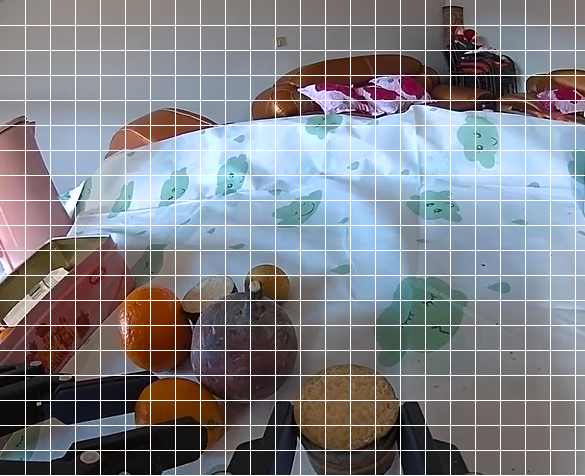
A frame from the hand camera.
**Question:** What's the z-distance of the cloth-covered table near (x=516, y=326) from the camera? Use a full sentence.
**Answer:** The distance between the camera and the cloth-covered table near (x=516, y=326) comes out to 156 mm.

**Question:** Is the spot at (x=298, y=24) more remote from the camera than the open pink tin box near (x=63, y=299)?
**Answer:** Yes.

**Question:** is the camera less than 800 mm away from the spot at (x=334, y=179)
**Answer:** Yes.

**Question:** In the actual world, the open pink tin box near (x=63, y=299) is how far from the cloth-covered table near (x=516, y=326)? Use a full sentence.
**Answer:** In the real scene, the open pink tin box near (x=63, y=299) and the cloth-covered table near (x=516, y=326) are separated by 290 mm, point to point.

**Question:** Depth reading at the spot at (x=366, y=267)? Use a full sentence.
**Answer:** The distance from the camera to the spot at (x=366, y=267) is 228 mm.

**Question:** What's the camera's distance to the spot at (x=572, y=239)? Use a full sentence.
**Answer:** The camera depth at the spot at (x=572, y=239) is 216 mm.

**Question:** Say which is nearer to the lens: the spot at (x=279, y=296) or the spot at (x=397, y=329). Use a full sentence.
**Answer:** Looking at the spot at (x=279, y=296) and the spot at (x=397, y=329), what sits nearer the lens is the spot at (x=397, y=329).

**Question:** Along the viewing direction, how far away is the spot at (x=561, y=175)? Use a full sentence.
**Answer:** Along the camera's viewing axis, the spot at (x=561, y=175) is 285 mm out.

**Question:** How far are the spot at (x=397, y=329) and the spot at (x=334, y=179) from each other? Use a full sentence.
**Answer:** The 3D distance between the spot at (x=397, y=329) and the spot at (x=334, y=179) comes to 224 mm.

